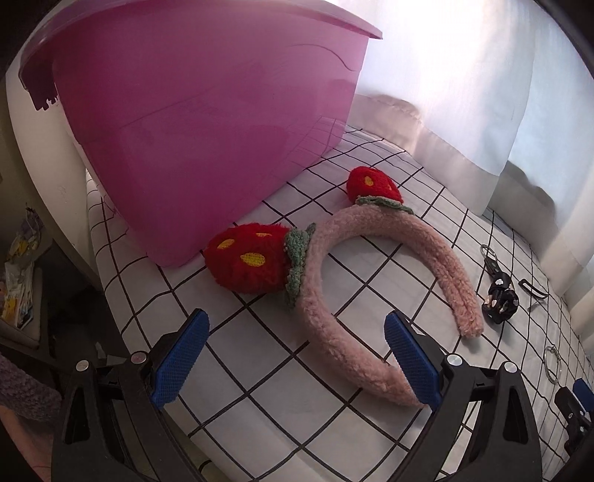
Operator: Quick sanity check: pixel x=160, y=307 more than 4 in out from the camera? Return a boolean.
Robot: True
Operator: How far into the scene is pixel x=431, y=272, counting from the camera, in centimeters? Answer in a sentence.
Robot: Looking through the camera, pixel x=431, y=272 is about 18.3 cm away.
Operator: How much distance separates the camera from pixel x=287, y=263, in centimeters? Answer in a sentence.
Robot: The camera sees pixel x=287, y=263 at a depth of 13.7 cm.
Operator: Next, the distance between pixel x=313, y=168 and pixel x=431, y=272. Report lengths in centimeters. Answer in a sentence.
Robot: Pixel x=431, y=272 lies at a distance from pixel x=313, y=168 of about 17.9 cm.
